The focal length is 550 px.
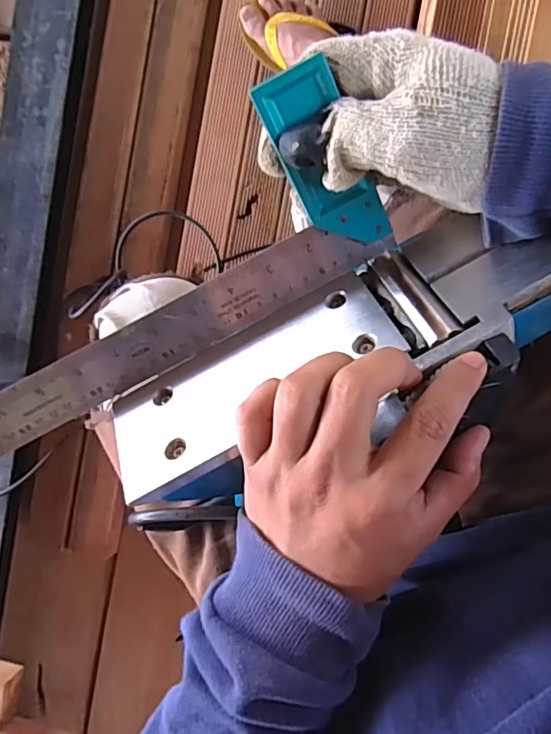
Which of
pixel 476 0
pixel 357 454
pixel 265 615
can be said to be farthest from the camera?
pixel 476 0

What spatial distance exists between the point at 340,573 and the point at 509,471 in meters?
0.154

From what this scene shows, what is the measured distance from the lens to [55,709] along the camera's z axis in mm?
985

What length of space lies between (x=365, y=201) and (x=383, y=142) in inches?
2.03

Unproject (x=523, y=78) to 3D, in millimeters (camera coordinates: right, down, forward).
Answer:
(110, -128, 235)

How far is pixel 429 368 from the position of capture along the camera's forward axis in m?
0.260

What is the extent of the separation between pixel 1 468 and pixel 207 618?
2.331 feet

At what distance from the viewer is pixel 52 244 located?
90.2 cm

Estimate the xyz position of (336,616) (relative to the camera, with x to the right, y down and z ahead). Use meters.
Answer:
(0.029, 0.115, 0.253)

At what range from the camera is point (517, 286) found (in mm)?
275

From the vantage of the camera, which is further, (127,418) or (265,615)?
(127,418)

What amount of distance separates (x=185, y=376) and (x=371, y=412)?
137mm

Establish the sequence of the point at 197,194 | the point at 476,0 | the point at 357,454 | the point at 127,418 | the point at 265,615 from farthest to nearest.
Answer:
the point at 197,194
the point at 476,0
the point at 127,418
the point at 265,615
the point at 357,454

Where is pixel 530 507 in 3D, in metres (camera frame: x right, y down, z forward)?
(0.160, 0.088, 0.333)

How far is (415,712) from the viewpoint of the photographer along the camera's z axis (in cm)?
25.2

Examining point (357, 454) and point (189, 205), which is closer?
point (357, 454)

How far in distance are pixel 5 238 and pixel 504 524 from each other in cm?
81.3

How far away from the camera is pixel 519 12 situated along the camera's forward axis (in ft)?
1.705

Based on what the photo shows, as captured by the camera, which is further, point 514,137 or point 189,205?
point 189,205

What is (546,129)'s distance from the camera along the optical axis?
0.232m

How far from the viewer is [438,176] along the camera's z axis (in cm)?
25.0

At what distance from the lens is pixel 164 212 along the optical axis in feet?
2.829
